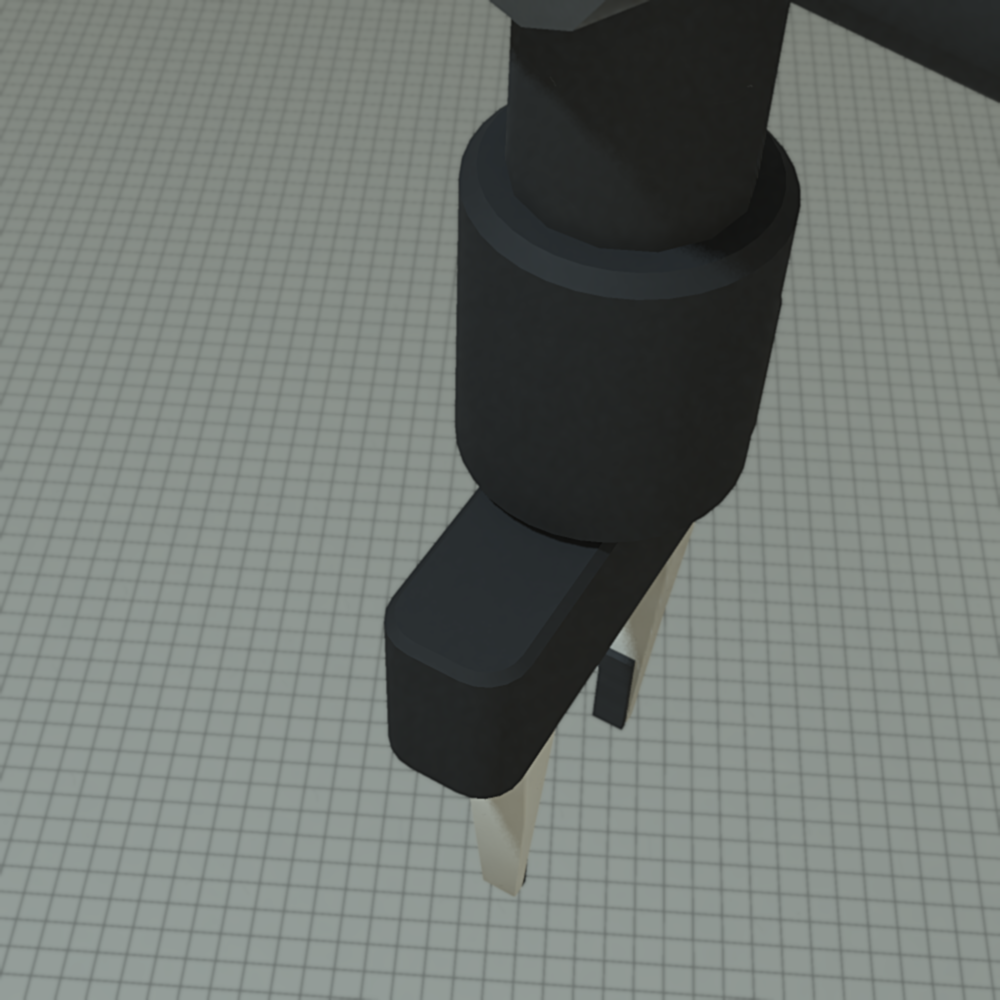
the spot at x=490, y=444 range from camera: 0.32 metres
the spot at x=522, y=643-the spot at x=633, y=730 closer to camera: the spot at x=522, y=643
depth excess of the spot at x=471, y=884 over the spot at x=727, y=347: 1.20 metres
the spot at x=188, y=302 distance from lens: 1.99 metres
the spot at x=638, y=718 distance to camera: 1.61 metres
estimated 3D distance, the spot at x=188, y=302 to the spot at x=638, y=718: 0.76 metres
